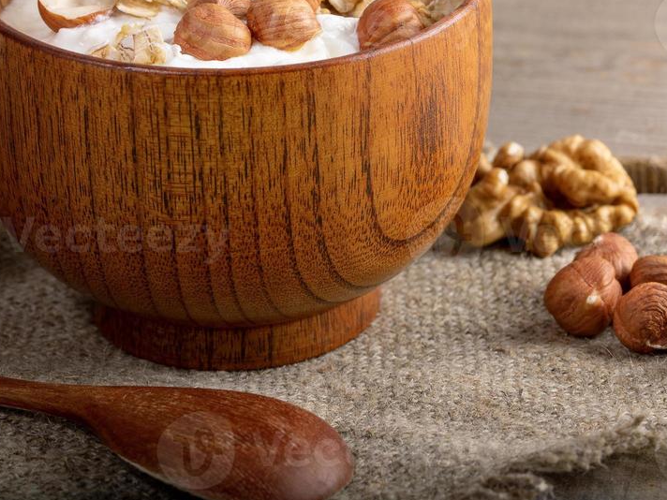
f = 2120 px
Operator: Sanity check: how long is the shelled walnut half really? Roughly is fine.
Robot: Approximately 0.04 m.
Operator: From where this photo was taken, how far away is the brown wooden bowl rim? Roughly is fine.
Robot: Approximately 0.39 m.
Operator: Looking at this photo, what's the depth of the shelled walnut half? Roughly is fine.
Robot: Approximately 0.49 m.
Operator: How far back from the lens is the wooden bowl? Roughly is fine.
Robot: Approximately 0.40 m.
